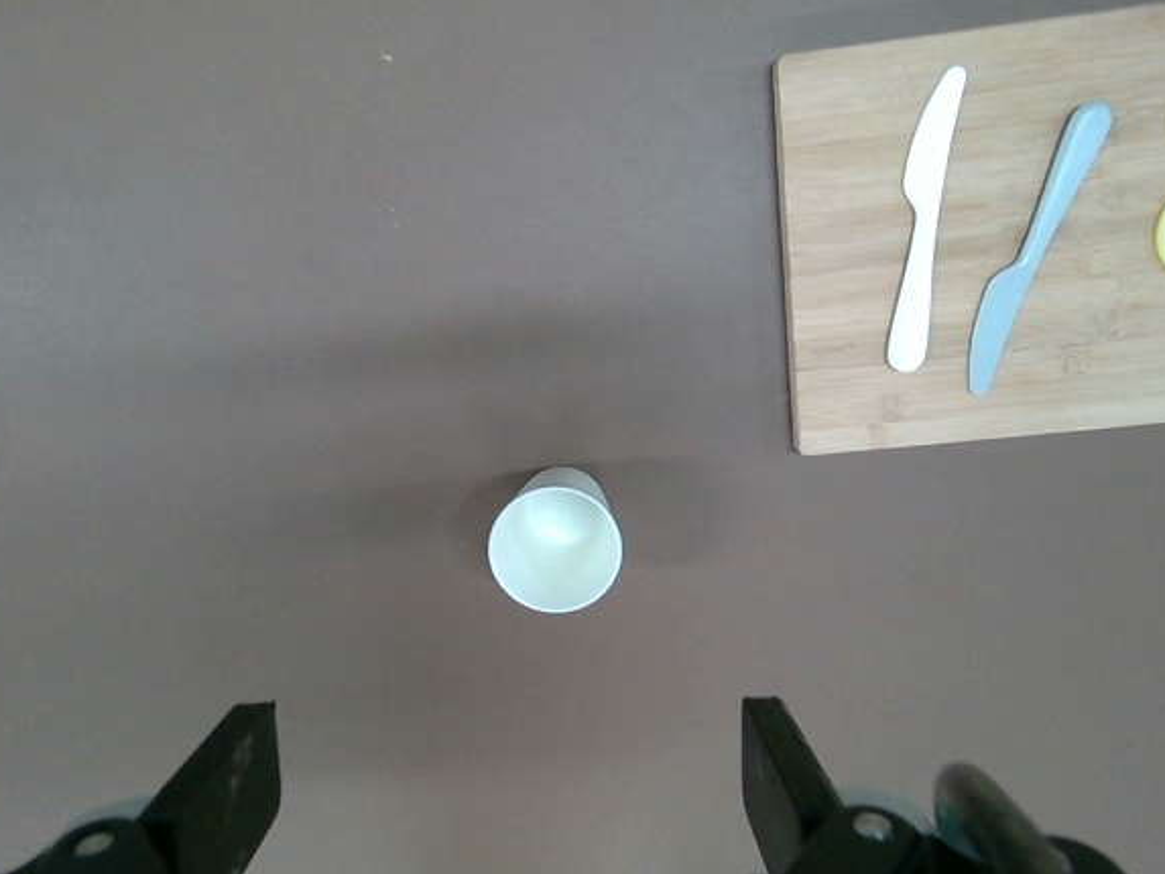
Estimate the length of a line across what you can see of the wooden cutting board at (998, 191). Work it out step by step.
Actual span: about 23.9 cm
Edges: (984, 29), (1019, 434)
Span in pixels = sqrt((1019 - 984)^2 + (434 - 29)^2) = 407 px
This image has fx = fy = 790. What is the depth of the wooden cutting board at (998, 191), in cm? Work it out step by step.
Depth = focal length * actual span / span in pixels = 790 * 23.9 / 407 = 46.4 cm
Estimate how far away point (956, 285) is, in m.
0.470
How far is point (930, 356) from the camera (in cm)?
48.0
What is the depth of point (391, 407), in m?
0.520
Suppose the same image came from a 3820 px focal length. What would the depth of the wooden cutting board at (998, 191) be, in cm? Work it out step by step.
Depth = focal length * actual span / span in pixels = 3820 * 23.9 / 407 = 224.3 cm
